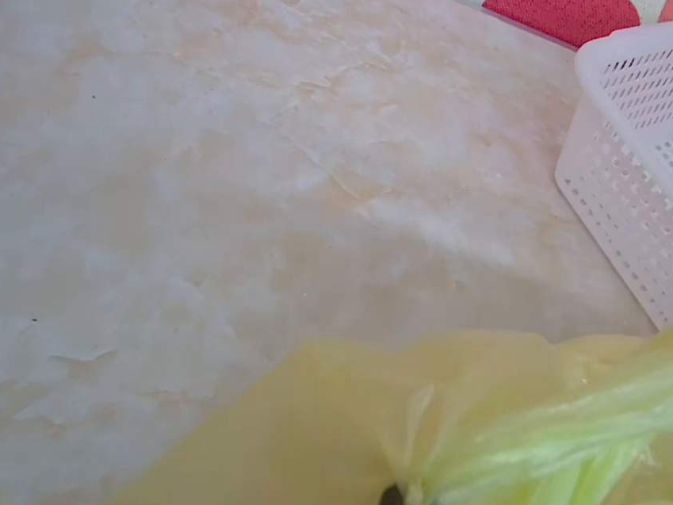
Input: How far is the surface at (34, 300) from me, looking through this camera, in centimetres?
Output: Roughly 29.8 centimetres.
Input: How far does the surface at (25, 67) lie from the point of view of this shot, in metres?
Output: Roughly 0.360 metres.
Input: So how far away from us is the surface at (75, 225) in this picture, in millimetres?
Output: Roughly 320 millimetres.
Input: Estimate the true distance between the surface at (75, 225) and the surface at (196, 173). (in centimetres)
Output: Roughly 7.3 centimetres.
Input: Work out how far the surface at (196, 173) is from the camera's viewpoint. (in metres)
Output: Roughly 0.352 metres.
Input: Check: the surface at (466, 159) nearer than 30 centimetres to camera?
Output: No.
